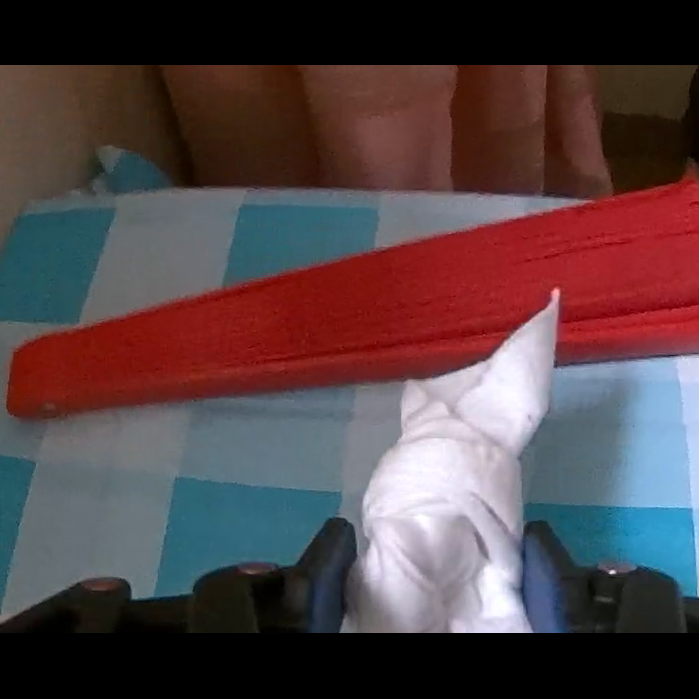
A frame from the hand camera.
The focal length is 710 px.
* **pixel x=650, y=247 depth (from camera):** 0.227 meters
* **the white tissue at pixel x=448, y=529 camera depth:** 0.132 meters
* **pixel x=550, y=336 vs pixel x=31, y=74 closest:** pixel x=550, y=336
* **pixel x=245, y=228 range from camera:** 0.279 meters
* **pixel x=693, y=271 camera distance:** 0.223 meters
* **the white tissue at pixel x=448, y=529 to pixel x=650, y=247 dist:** 0.145 meters
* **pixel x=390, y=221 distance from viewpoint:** 0.272 meters
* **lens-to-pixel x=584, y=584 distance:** 0.101 meters
